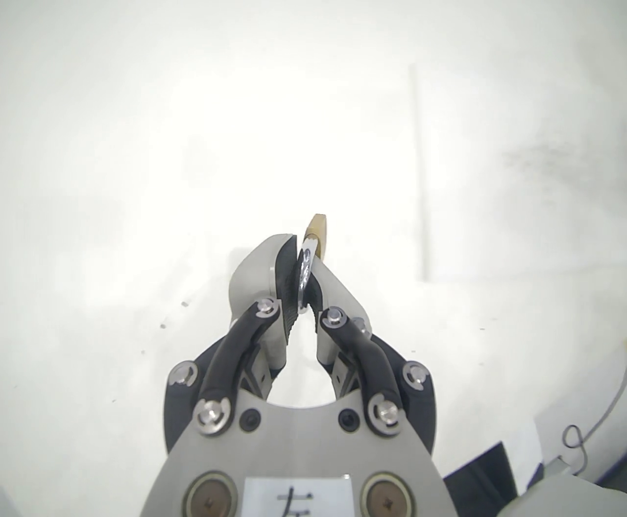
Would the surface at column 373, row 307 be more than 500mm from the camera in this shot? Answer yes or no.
no
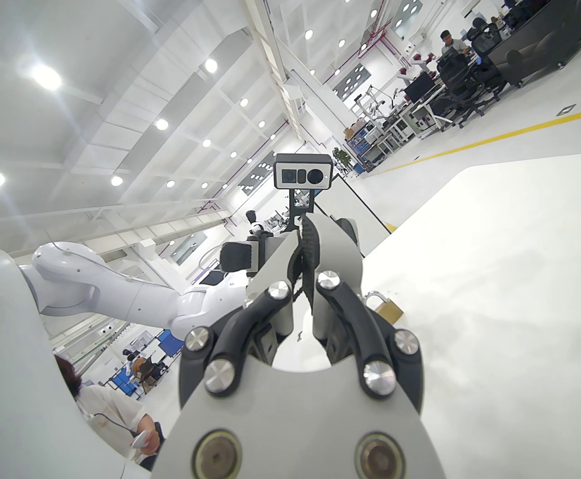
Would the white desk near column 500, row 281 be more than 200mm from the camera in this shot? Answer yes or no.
yes
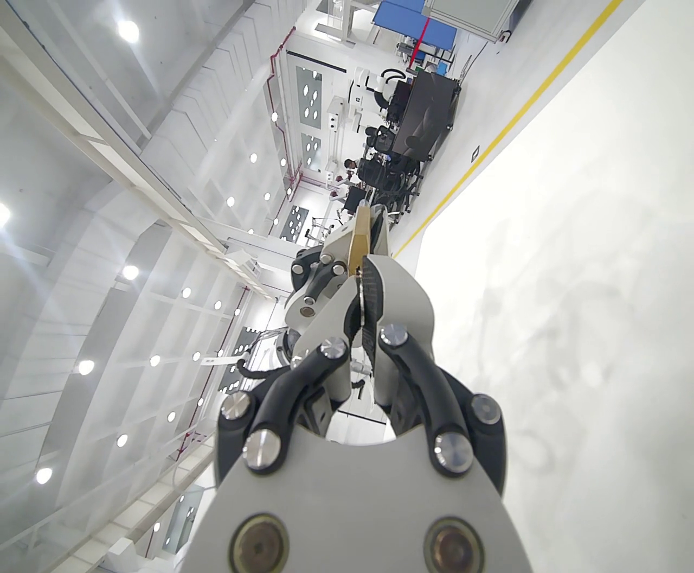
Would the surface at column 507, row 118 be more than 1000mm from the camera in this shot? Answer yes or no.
yes
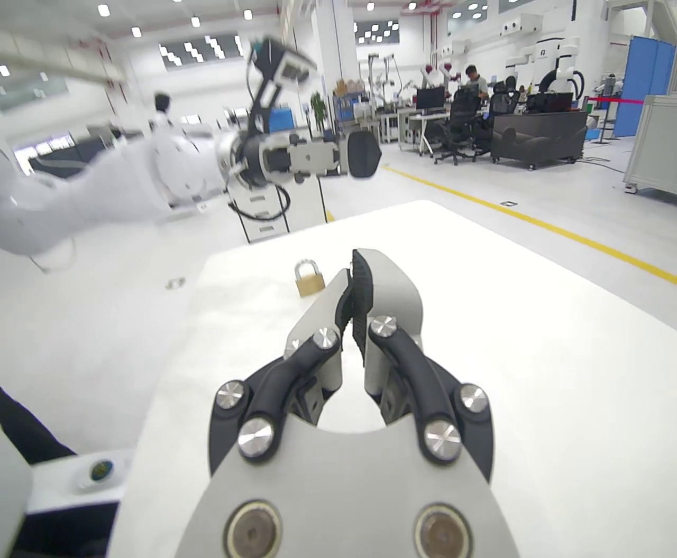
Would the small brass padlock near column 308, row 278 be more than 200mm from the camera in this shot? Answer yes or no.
yes
